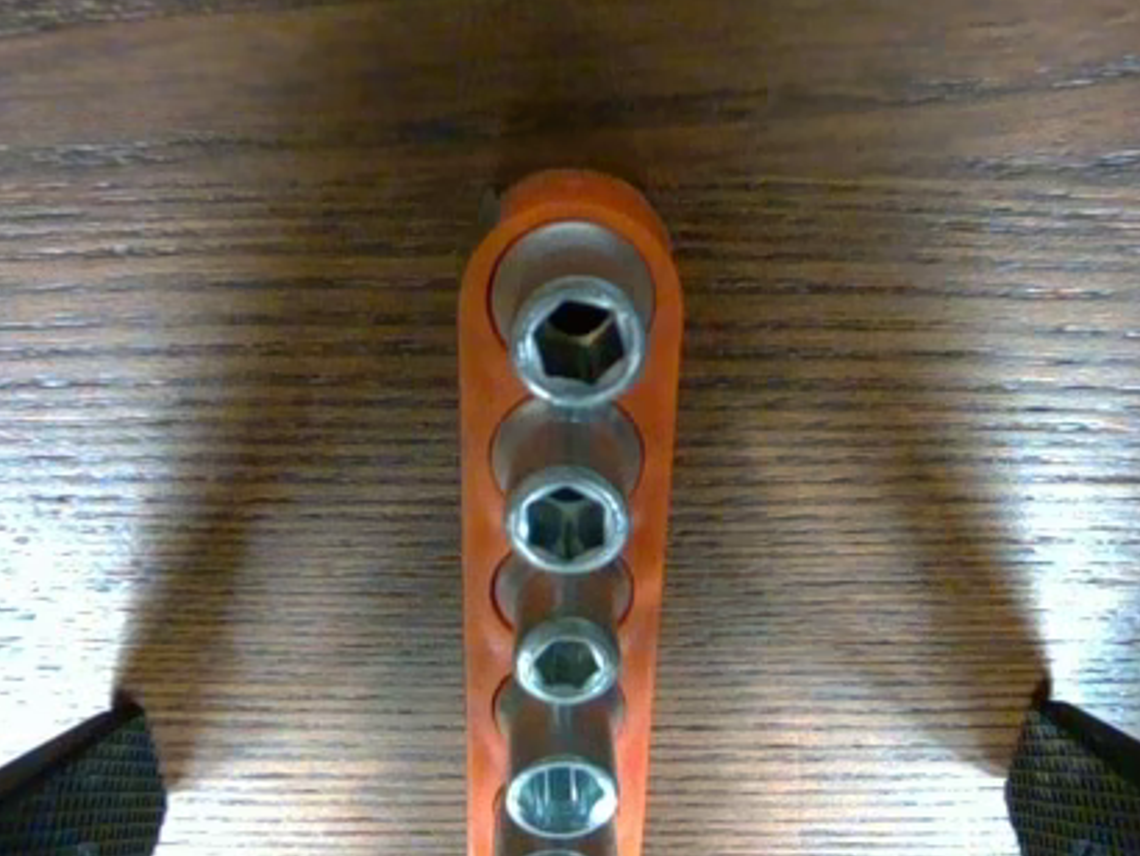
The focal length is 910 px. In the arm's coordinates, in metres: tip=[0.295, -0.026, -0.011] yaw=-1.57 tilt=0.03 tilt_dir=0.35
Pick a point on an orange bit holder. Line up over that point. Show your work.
Orange bit holder: pixel (563, 195)
Where the gripper would land: (583, 754)
Offset right in the picture ≈ -0.002 m
Offset up in the picture ≈ 0.059 m
Picture right, in the arm's axes = (cos(yaw), sin(yaw)) = (cos(-1.57), sin(-1.57)) = (0.001, -1.000)
Picture up, in the arm's axes = (-sin(yaw), cos(yaw)) = (1.000, 0.001)
Move = offset right × picture right + offset up × picture up = -0.002 × (0.001, -1.000) + 0.059 × (1.000, 0.001) = (0.059, 0.002) m
New position = tip + move = (0.295, -0.026) + (0.059, 0.002) = (0.354, -0.024) m
Length of the move = √(0.059² + 0.002²) = 0.059 m
Lined up to begin with (within 0.02 m)? 0.059 ≥ 0.02, so no
